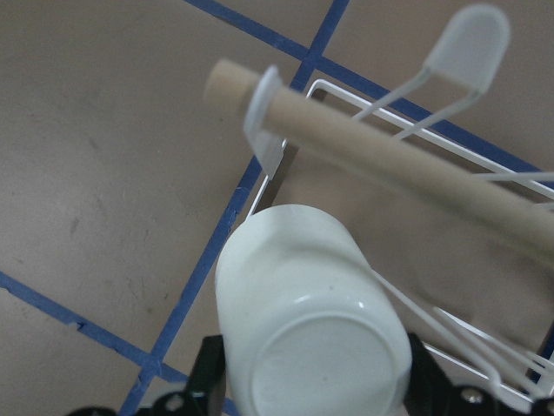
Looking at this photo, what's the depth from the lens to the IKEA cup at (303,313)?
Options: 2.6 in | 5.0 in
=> 5.0 in
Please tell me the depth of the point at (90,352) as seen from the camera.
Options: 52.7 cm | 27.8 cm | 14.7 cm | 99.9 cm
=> 27.8 cm
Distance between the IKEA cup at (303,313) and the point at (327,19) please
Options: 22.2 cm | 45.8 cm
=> 22.2 cm
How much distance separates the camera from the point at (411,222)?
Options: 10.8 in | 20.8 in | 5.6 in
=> 10.8 in
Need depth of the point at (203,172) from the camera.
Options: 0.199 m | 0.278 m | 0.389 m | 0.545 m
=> 0.278 m
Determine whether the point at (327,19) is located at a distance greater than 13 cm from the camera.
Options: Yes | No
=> Yes
